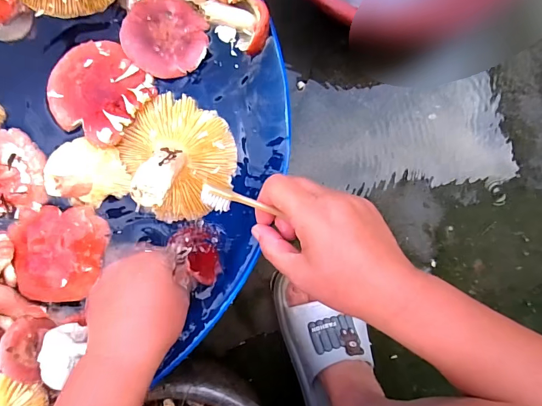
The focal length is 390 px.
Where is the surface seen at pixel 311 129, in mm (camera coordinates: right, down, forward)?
(59, -109, 568)

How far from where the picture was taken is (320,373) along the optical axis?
492mm

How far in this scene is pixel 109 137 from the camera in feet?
1.081

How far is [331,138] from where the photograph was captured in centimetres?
57.3

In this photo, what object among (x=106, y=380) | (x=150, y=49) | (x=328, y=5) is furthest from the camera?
(x=328, y=5)

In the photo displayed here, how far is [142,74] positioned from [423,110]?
418mm

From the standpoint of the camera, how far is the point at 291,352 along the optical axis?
0.546 metres

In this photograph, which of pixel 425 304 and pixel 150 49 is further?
pixel 150 49

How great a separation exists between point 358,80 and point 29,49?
1.366 feet

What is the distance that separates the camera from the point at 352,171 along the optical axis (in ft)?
1.887

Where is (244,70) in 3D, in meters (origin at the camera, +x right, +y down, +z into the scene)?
(-0.024, -0.120, 0.348)

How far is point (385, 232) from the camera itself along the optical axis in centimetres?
30.1

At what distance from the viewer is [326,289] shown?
0.279m

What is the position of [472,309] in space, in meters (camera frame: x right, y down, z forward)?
(0.142, 0.075, 0.275)

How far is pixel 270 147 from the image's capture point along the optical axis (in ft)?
1.158

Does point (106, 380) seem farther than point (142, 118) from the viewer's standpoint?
No

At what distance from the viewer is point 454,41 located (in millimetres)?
565

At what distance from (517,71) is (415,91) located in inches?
6.56

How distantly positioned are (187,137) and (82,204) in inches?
4.29

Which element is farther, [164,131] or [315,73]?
[315,73]

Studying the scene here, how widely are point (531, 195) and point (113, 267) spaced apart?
60.6 cm

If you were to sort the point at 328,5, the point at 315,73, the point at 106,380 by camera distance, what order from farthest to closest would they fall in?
1. the point at 315,73
2. the point at 328,5
3. the point at 106,380

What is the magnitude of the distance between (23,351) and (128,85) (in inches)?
9.61
